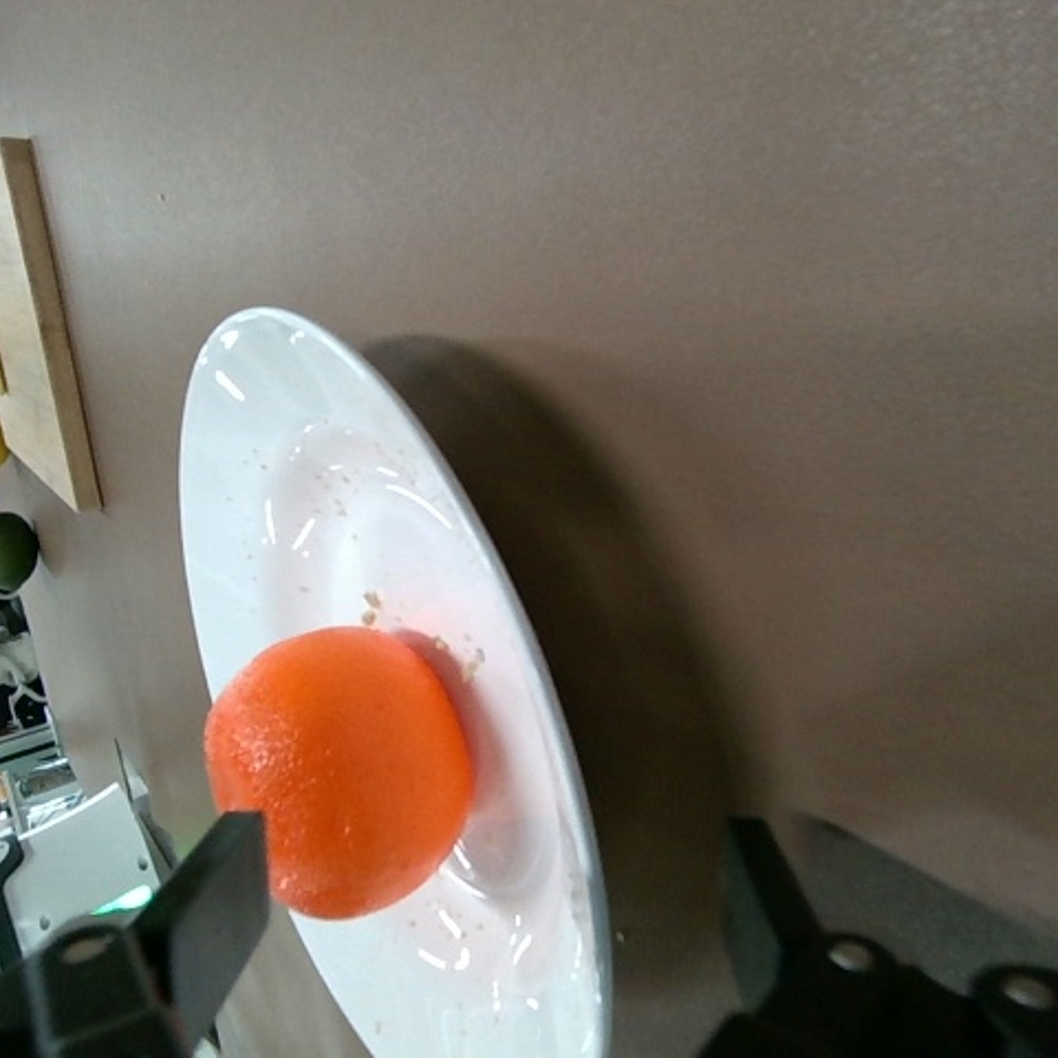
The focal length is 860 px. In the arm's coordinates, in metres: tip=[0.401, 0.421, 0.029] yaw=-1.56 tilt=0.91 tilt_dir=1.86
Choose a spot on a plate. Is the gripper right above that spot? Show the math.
Plate: pixel (287, 486)
Spot straight below the gripper: (635, 771)
Offset right in the picture: about -0.136 m
Offset up in the picture: about 0.037 m
Picture right, in the arm's axes = (cos(yaw), sin(yaw)) = (cos(-1.56), sin(-1.56)) = (0.011, -1.000)
Picture up, in the arm's axes = (-sin(yaw), cos(yaw)) = (1.000, 0.011)
Move = offset right * picture right + offset up * picture up = -0.136 * (0.011, -1.000) + 0.037 * (1.000, 0.011) = (0.036, 0.136) m
Goal = tip + move = (0.401, 0.421) + (0.036, 0.136) = (0.437, 0.557) m
Distance to move = sqrt(0.036^2 + 0.136^2) = 0.141 m
Lined up (within 0.02 m)? 0.141 >= 0.02, so no
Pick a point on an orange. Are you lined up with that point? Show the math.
Orange: pixel (342, 772)
Spot straight below the gripper: (635, 771)
Offset right in the picture: about -0.053 m
Offset up in the picture: about -0.009 m
Picture right, in the arm's axes = (cos(yaw), sin(yaw)) = (cos(-1.56), sin(-1.56)) = (0.011, -1.000)
Picture up, in the arm's axes = (-sin(yaw), cos(yaw)) = (1.000, 0.011)
Move = offset right * picture right + offset up * picture up = -0.053 * (0.011, -1.000) + (-0.009) * (1.000, 0.011) = (-0.010, 0.053) m
Goal = tip + move = (0.401, 0.421) + (-0.010, 0.053) = (0.391, 0.474) m
Distance to move = sqrt((-0.010)^2 + 0.053^2) = 0.054 m
Lined up (within 0.02 m)? 0.054 >= 0.02, so no
